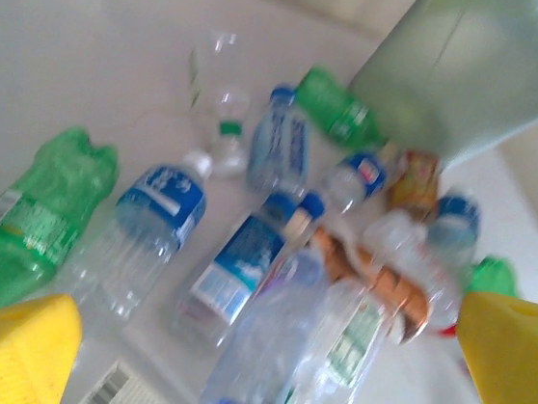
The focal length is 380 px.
Seen from the camera, is the motion left or right when the hand shifts sideways from where the green bottle at column 13, row 252 is to where the small bottle at column 279, row 148 is?
Answer:
right
Which side of the small bottle at column 279, row 148 is the inner side, facing the green bottle at column 13, row 252, in the image, right or left?
Answer:
left
If you spun the picture half a turn, which of the small bottle at column 279, row 148 or the green bottle at column 13, row 252 would sit lower in the frame?
Answer:
the small bottle
Pulled directly away from the camera, would the green bottle at column 13, row 252 lead the way ahead of the small bottle at column 279, row 148?
Answer:
no
Sweeping a ruler's edge top-to-bottom across the picture, which object does it meet first, the small bottle at column 279, row 148 or the green bottle at column 13, row 252?
Answer:
the small bottle
